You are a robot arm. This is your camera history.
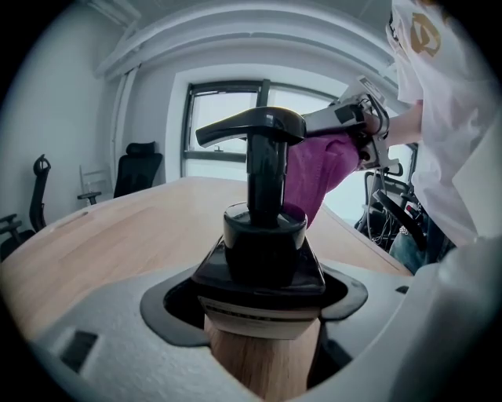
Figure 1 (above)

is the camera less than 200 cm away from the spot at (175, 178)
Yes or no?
Yes.
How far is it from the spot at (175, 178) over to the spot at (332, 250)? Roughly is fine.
Somewhere around 150 cm.
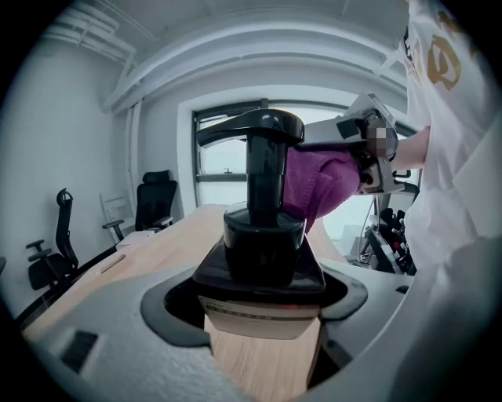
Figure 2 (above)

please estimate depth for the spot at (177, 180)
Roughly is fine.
118 cm, roughly.
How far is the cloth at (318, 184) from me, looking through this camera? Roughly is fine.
Its depth is about 9 cm.
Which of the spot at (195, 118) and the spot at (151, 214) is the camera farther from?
Probably the spot at (195, 118).
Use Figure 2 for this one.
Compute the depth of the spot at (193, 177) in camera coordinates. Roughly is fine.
It's roughly 138 cm from the lens.
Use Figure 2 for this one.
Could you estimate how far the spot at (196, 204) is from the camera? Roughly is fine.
149 cm or so.
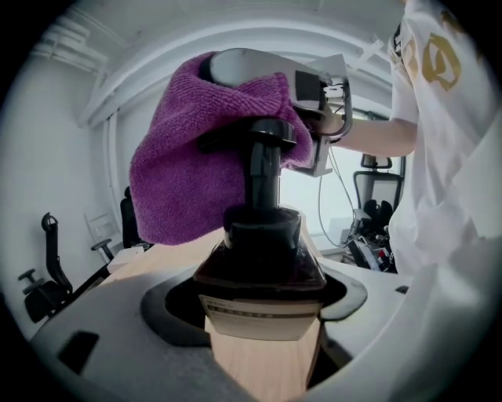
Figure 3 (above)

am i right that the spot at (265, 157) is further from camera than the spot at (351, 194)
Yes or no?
No.
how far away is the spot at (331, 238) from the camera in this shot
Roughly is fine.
141 cm from the camera.
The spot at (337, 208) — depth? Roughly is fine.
The depth is 136 cm.
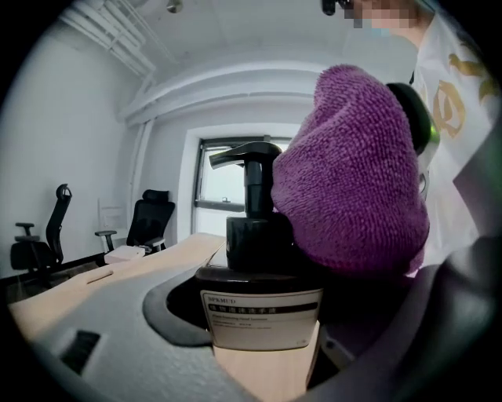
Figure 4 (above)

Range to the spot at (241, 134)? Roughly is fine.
Somewhere near 132 cm.
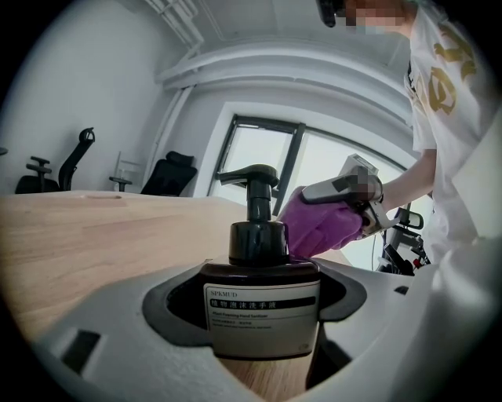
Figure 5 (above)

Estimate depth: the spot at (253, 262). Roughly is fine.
About 9 cm.
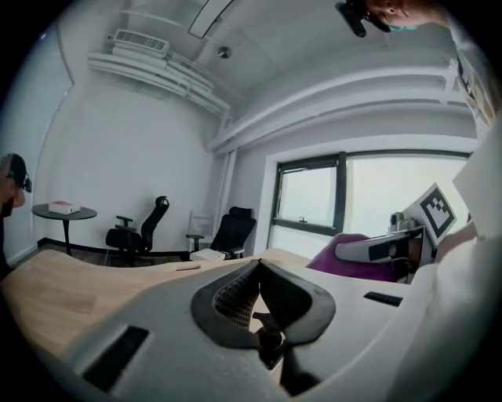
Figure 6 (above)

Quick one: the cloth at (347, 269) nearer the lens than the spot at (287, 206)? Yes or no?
Yes.
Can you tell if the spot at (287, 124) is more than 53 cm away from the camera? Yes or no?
Yes.
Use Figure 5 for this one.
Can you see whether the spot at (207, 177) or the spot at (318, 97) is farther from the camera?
The more distant is the spot at (207, 177).
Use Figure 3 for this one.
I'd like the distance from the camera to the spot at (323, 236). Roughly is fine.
145 cm or so.
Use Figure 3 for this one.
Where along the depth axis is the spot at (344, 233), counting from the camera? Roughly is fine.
The camera is 132 cm from the spot at (344, 233).
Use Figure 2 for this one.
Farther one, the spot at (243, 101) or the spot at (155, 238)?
Looks like the spot at (243, 101).
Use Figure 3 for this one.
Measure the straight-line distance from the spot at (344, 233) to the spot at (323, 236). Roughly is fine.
They're about 28 cm apart.
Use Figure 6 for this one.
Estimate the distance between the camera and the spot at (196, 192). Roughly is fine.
Looks like 193 cm.
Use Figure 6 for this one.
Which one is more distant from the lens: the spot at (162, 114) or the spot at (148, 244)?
My answer is the spot at (162, 114).
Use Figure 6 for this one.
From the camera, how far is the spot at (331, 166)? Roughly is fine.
The spot at (331, 166) sits about 121 cm away.
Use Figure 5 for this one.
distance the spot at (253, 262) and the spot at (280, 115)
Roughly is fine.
Looks like 153 cm.
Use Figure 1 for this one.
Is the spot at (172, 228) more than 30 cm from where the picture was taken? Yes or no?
No.
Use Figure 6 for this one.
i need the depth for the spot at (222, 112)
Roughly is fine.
Close to 181 cm.
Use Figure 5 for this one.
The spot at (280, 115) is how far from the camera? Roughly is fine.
I'd estimate 118 cm.
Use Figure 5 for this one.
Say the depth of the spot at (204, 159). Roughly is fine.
Maybe 125 cm.
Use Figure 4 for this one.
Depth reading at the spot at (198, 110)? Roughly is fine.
Looks like 113 cm.
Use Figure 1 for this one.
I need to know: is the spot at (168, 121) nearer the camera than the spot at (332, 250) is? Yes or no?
No.
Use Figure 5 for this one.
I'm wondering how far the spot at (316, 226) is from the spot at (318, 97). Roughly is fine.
Looks like 142 cm.
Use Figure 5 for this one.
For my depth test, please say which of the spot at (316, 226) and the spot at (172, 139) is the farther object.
It's the spot at (172, 139).
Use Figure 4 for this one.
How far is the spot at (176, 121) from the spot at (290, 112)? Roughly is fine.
Looks like 137 cm.
